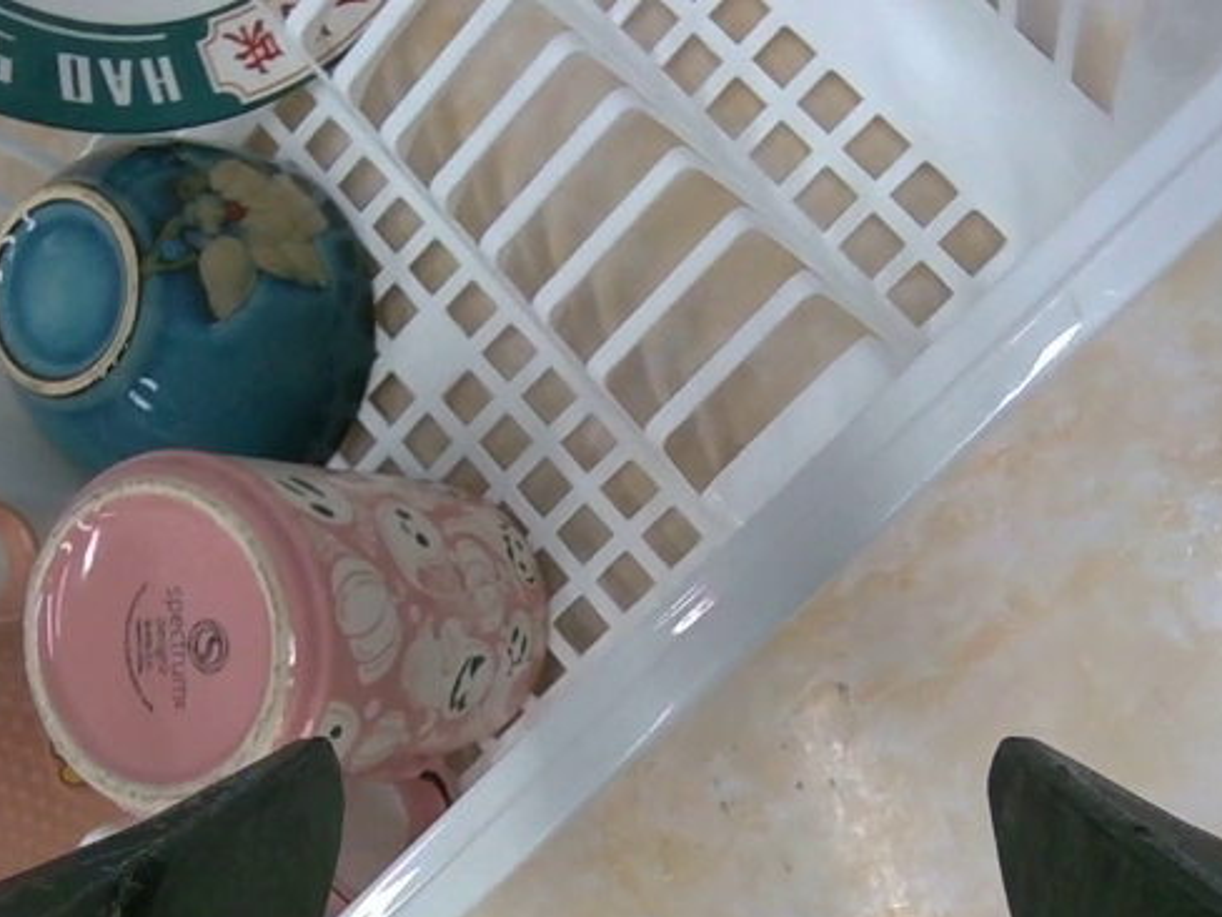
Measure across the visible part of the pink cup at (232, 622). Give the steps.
Actual size: about 13.5 cm
Edge pixels: (25, 649), (542, 582)
Size in pixels = sqrt((542 - 25)^2 + (649 - 582)^2) = 521 px
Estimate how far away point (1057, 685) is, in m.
0.308
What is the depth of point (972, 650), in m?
0.315
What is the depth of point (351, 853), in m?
0.305
